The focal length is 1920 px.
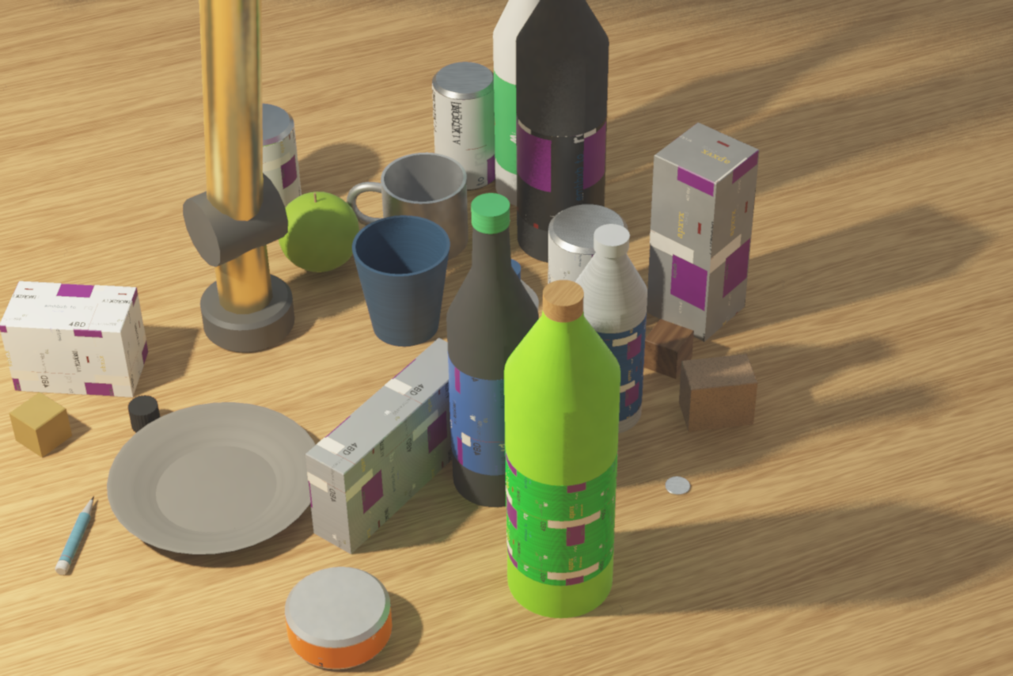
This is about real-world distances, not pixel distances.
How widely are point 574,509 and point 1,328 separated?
1.911ft

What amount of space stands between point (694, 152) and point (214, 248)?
1.459 feet

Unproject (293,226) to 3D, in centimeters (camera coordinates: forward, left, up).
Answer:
(187.1, 20.8, 10.8)

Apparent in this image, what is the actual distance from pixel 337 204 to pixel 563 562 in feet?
1.688

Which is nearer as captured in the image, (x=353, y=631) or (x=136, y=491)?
(x=353, y=631)

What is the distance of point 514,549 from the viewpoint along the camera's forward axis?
1551 mm

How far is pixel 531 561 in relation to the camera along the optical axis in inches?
60.65

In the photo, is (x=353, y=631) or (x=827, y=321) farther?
(x=827, y=321)

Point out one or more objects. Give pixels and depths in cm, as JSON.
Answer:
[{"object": "bottle", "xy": [561, 460], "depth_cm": 145.5}, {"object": "can", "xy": [338, 617], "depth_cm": 153.3}]

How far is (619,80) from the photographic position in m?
2.168

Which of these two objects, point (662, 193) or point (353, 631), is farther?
point (662, 193)

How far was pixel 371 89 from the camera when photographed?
215.9 cm

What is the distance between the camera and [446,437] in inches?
66.49

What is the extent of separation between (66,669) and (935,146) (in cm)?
107.7

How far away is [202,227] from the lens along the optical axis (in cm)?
174.7

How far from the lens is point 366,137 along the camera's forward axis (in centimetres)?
209.0

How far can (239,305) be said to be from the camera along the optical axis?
1.808 m

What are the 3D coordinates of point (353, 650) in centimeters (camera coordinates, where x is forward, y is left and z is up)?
(152.1, 12.1, -24.7)
